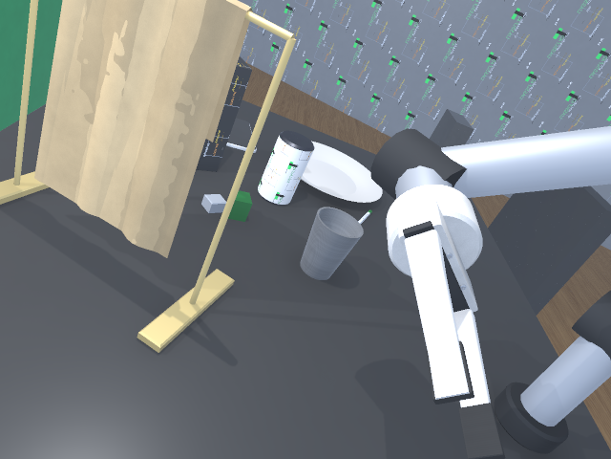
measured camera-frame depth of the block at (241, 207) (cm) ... 76.6
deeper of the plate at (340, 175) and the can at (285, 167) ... plate
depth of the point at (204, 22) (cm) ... 43.1
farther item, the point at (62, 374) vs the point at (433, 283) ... point at (62, 374)
